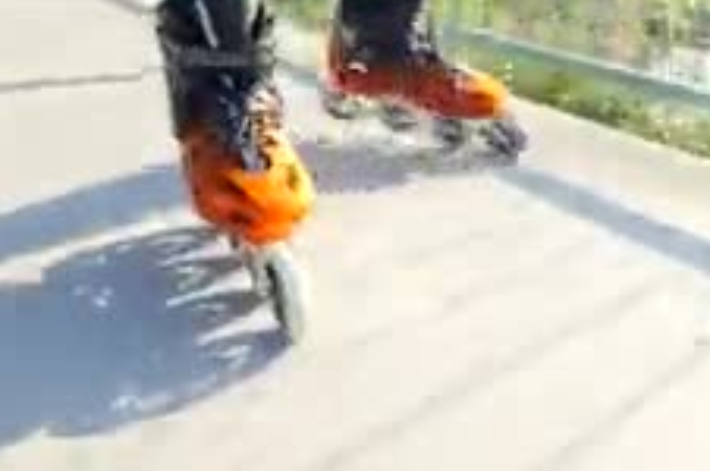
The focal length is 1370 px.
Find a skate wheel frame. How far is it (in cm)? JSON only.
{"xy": [413, 117], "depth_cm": 176.7}
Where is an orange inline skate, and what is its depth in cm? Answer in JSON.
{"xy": [237, 133], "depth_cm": 122.9}
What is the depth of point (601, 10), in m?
2.190
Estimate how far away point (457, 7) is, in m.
2.310
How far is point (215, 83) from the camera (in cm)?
123.6
